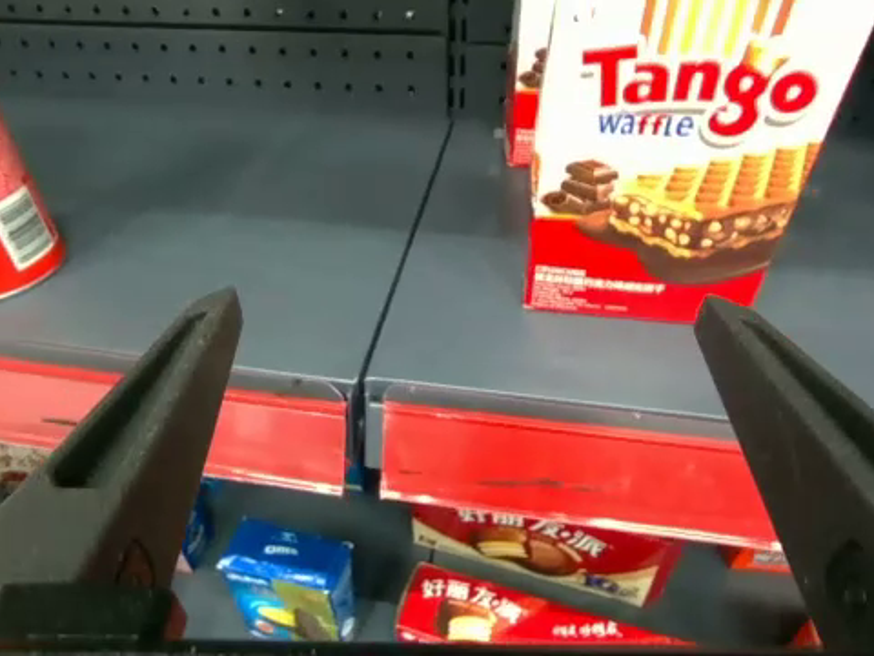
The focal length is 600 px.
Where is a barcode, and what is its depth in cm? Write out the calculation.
Position in the image: (19, 228)
Edges: (6, 200), (38, 259)
Apparent span = √((38 − 6)² + (259 − 200)²) = 67 px
True span ≈ 3.1 cm
Depth = focal length × true span ÷ apparent span = 600 × 3.1 ÷ 67 = 27.8 cm
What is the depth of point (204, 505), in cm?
65.5
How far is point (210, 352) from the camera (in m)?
0.104
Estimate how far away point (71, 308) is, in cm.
29.0
